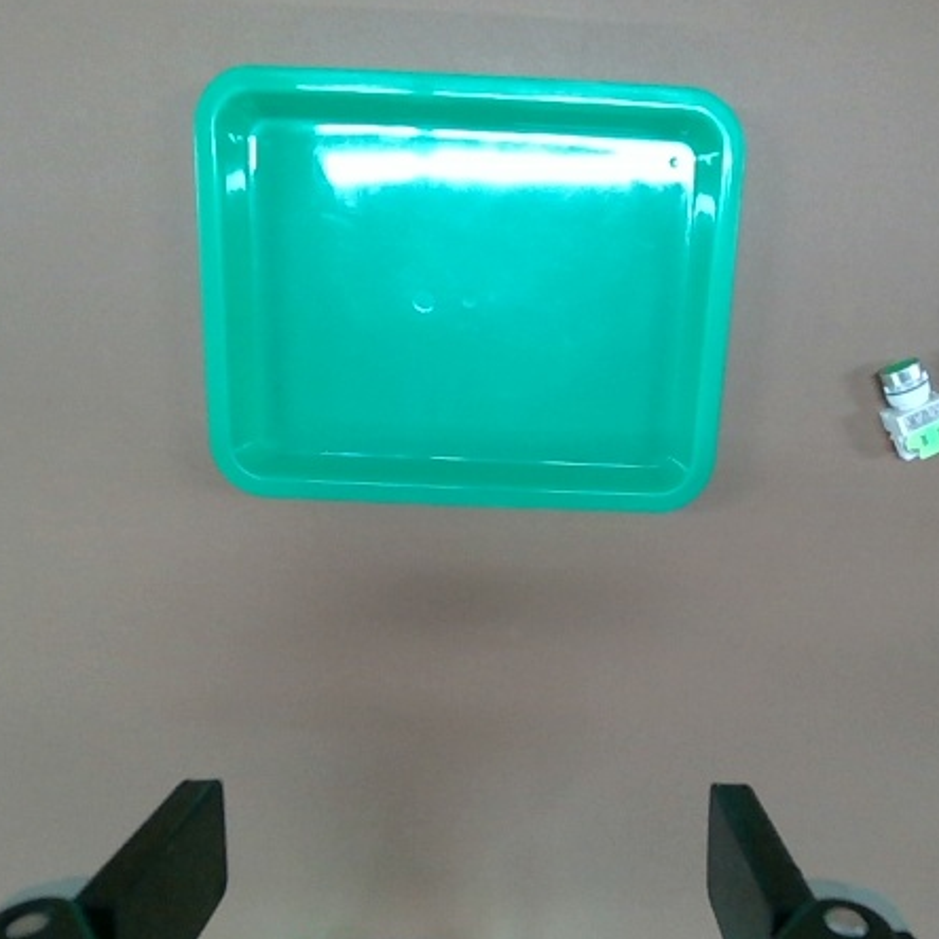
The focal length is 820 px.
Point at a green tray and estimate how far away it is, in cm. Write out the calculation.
Pixel: (474, 286)
Endpoints: (201, 279), (730, 300)
Apparent size = √((730 - 201)² + (300 - 279)²) = 529 px
Physical size ≈ 33.2 cm
Distance = focal length · physical size / apparent size = 820 · 33.2 / 529 = 51.5 cm
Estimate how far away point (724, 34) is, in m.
0.504
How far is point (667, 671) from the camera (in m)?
0.612
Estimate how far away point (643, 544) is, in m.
0.587
